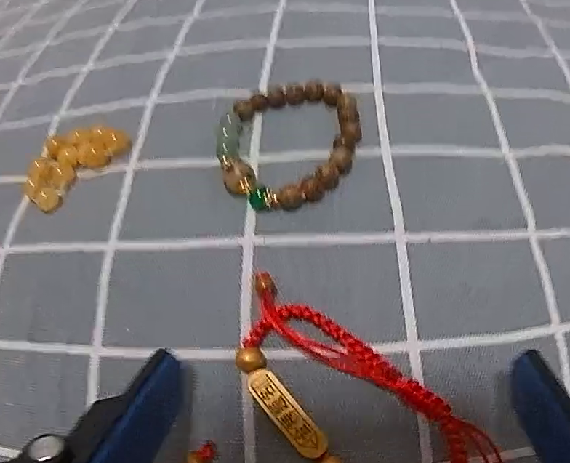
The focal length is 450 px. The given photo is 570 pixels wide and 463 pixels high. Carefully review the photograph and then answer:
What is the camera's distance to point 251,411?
12.2 cm

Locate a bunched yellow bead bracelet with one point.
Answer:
(71, 163)

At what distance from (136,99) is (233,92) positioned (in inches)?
1.82

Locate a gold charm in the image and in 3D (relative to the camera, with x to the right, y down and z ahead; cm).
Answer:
(286, 415), at (-0.1, 5.1, 11.7)

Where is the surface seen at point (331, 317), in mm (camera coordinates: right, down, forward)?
(14, 26, 134)

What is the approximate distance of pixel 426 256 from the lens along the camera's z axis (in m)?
0.141

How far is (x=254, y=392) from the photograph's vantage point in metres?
0.120

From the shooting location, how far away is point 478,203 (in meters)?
0.150

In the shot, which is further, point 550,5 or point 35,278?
point 550,5

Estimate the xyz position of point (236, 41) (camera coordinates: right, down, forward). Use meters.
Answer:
(-0.027, -0.095, 0.211)

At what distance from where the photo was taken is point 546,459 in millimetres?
80

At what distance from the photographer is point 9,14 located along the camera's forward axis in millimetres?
277

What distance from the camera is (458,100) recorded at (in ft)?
0.581

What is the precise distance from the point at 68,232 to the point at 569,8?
1.024 ft

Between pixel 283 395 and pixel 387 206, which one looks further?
pixel 387 206

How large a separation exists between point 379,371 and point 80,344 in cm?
9.6

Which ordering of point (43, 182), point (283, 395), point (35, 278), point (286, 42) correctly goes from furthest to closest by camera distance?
point (286, 42) → point (43, 182) → point (35, 278) → point (283, 395)

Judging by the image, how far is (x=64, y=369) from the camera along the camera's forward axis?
0.130 m
